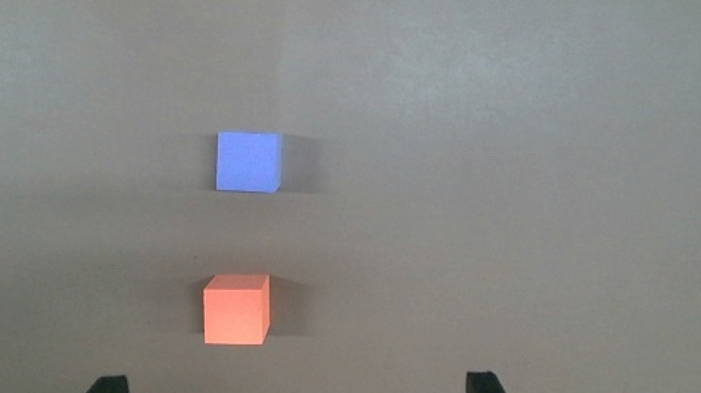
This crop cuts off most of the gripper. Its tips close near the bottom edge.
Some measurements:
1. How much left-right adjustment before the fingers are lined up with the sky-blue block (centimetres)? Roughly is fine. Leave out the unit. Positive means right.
-7
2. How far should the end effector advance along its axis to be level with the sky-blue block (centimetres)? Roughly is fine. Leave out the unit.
43
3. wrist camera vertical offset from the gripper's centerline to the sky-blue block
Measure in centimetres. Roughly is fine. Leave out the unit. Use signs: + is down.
-3
